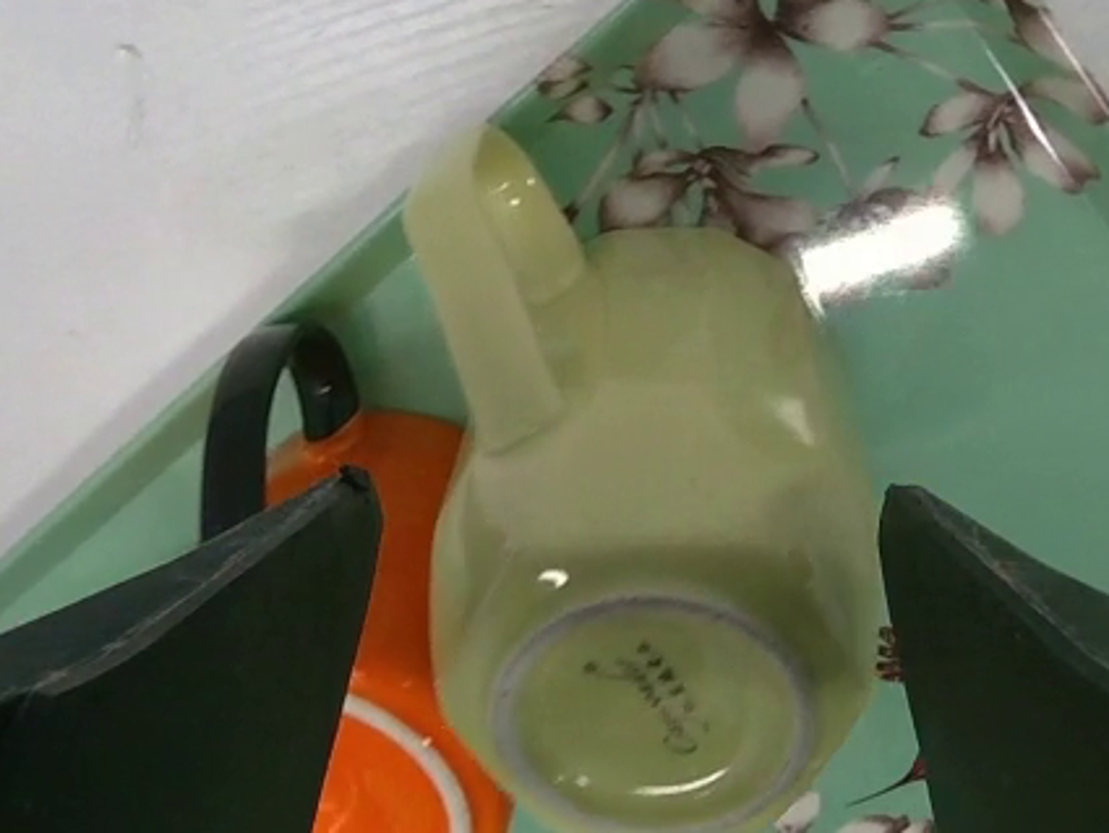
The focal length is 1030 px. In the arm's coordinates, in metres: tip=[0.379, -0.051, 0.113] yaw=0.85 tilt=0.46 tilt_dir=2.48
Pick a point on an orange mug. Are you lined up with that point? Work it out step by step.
Orange mug: at (410, 818)
Going straight down, the gripper lands at: (623, 503)
Offset right in the image ≈ -0.043 m
Offset up in the image ≈ -0.077 m
Image right, in the arm's axes = (cos(yaw), sin(yaw)) = (cos(0.85), sin(0.85)) = (0.660, 0.751)
Image up, in the arm's axes = (-sin(yaw), cos(yaw)) = (-0.751, 0.660)
Move = offset right × image right + offset up × image up = -0.043 × (0.660, 0.751) + (-0.077) × (-0.751, 0.660) = (0.029, -0.083) m
Goal = tip + move = (0.379, -0.051) + (0.029, -0.083) = (0.408, -0.134) m
Distance to move = √(0.029² + (-0.083)²) = 0.088 m
Lined up (within 0.02 m)? 0.088 ≥ 0.02, so no
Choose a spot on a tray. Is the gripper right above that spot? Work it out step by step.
Tray: at (846, 66)
Going straight down, the gripper lands at: (623, 503)
Offset right in the image ≈ 0.040 m
Offset up in the image ≈ 0.050 m
Image right, in the arm's axes = (cos(yaw), sin(yaw)) = (cos(0.85), sin(0.85)) = (0.660, 0.751)
Image up, in the arm's axes = (-sin(yaw), cos(yaw)) = (-0.751, 0.660)
Move = offset right × image right + offset up × image up = 0.040 × (0.660, 0.751) + 0.050 × (-0.751, 0.660) = (-0.011, 0.063) m
Goal = tip + move = (0.379, -0.051) + (-0.011, 0.063) = (0.368, 0.012) m
Distance to move = √((-0.011)² + 0.063²) = 0.064 m
Lined up (within 0.02 m)? 0.064 ≥ 0.02, so no
